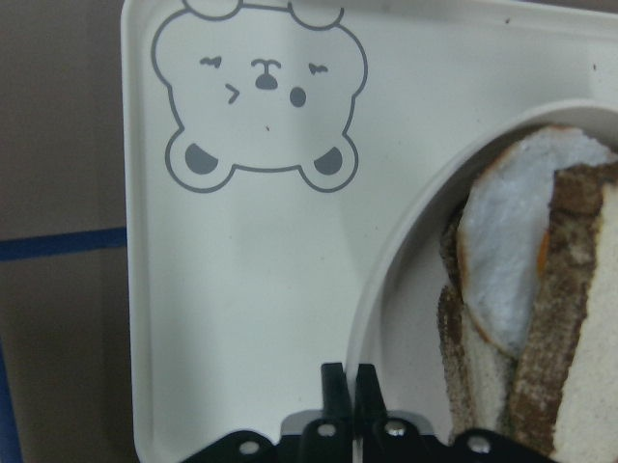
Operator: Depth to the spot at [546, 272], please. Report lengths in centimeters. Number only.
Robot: 15.3
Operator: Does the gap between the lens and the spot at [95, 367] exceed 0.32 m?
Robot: No
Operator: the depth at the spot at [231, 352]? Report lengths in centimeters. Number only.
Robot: 24.6
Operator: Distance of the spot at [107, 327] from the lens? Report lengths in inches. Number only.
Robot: 9.1
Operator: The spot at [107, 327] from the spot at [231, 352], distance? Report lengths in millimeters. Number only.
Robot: 65
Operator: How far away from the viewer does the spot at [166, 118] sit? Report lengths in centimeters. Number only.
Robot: 22.9
